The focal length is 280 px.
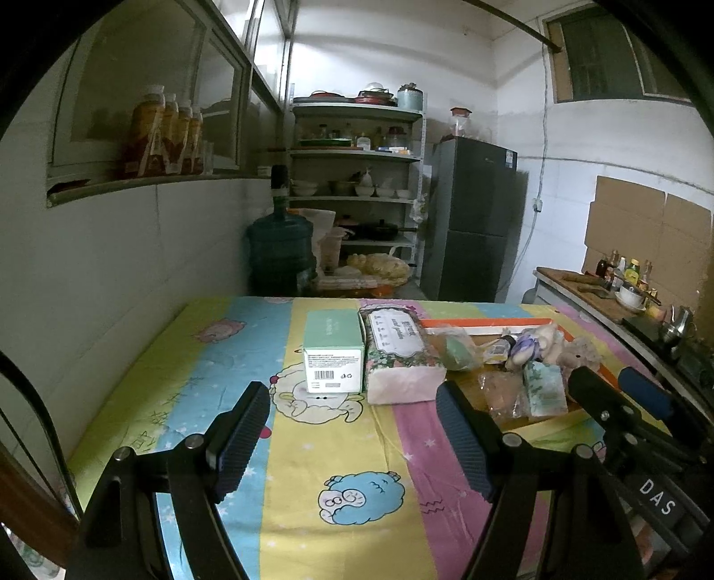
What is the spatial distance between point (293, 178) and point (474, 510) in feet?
7.476

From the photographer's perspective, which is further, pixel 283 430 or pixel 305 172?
pixel 305 172

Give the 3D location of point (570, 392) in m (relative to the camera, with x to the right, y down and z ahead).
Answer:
(0.120, 0.045, 0.112)

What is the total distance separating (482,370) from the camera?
13.59 inches

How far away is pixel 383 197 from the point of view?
75.63 inches

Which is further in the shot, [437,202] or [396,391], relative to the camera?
[437,202]

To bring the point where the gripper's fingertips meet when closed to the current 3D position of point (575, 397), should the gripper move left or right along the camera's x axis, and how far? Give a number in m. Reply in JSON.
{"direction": "right", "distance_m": 0.119}

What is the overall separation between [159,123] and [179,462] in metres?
0.539

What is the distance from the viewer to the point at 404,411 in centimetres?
28.1

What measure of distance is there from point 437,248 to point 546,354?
1.892 meters

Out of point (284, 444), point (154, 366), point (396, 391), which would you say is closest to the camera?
point (284, 444)

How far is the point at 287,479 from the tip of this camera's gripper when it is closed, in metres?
0.147

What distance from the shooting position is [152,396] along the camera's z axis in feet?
0.872

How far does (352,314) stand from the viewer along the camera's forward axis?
1.124 feet

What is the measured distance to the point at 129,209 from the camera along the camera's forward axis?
29.7 centimetres

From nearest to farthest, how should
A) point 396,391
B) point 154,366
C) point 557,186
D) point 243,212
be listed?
point 396,391 < point 154,366 < point 243,212 < point 557,186

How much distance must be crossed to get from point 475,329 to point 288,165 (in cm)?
183.6

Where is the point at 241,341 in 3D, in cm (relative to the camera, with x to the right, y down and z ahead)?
(-17.4, 4.7, 39.3)

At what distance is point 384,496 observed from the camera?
19.1 centimetres

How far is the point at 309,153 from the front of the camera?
172.6 cm

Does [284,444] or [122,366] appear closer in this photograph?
[284,444]

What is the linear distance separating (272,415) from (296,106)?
2.064m

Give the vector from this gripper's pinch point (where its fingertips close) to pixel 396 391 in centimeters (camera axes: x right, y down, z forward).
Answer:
(4.6, 5.2, 15.1)

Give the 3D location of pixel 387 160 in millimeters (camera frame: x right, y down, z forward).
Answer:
(270, -1226, 1979)

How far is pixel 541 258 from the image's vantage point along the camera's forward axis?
1741mm

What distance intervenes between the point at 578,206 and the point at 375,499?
203.3 centimetres

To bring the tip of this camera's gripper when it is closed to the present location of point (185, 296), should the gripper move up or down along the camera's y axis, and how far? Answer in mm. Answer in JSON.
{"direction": "up", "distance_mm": 66}
